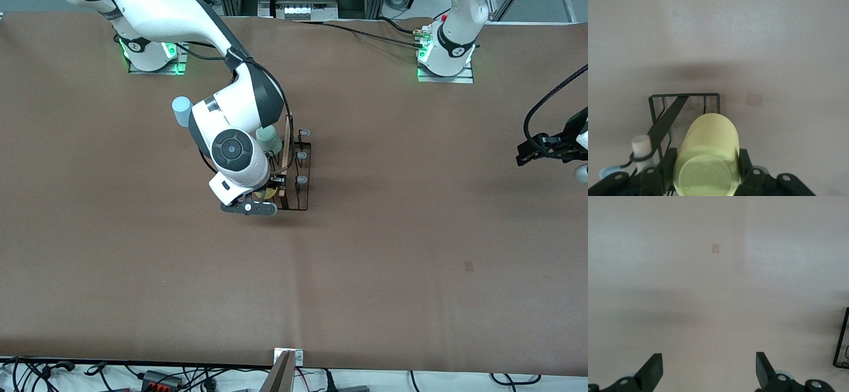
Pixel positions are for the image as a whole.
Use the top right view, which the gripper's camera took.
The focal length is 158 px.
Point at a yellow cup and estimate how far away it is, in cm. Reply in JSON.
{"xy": [708, 155], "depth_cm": 12.7}
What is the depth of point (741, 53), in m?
0.272
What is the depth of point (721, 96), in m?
0.296
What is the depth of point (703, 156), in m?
0.127
